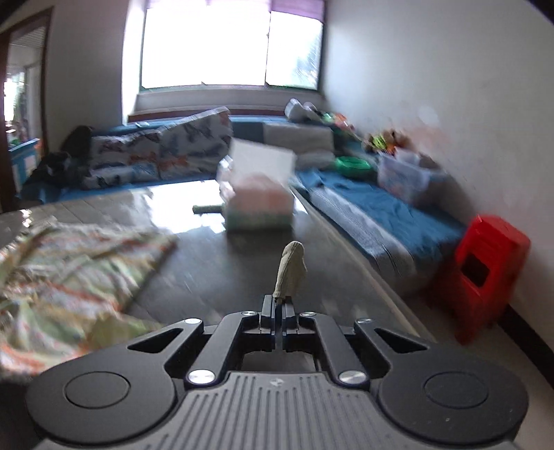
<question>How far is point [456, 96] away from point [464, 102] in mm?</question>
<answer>77 millimetres.</answer>
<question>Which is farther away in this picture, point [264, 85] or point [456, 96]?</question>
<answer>Point [264, 85].</answer>
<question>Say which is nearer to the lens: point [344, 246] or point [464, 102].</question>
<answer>Point [344, 246].</answer>
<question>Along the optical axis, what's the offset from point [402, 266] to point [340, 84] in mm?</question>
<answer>1331 millimetres.</answer>
